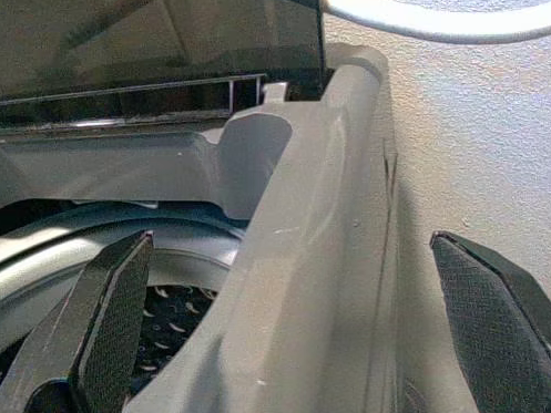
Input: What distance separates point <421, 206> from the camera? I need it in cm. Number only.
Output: 48.7
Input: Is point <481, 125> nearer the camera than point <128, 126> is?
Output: no
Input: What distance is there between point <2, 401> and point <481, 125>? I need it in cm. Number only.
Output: 44.1
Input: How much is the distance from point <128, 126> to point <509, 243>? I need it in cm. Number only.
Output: 39.3
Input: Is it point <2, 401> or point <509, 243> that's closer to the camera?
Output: point <2, 401>
